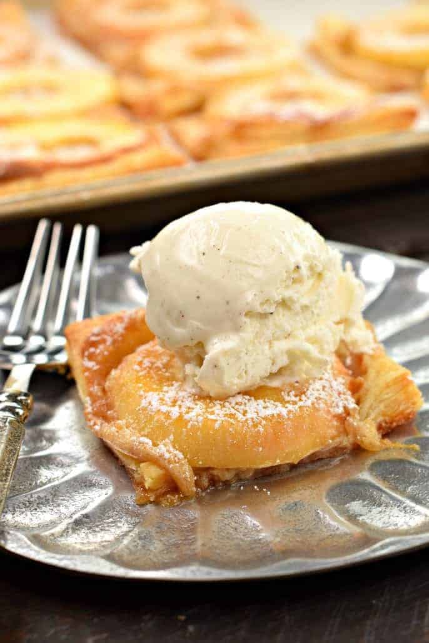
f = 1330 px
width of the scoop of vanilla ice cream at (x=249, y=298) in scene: 6.6 centimetres.
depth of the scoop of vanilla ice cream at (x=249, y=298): 34.4 centimetres.
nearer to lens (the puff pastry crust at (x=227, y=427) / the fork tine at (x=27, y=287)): The puff pastry crust.
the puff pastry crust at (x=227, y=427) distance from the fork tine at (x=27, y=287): 12.1 centimetres.
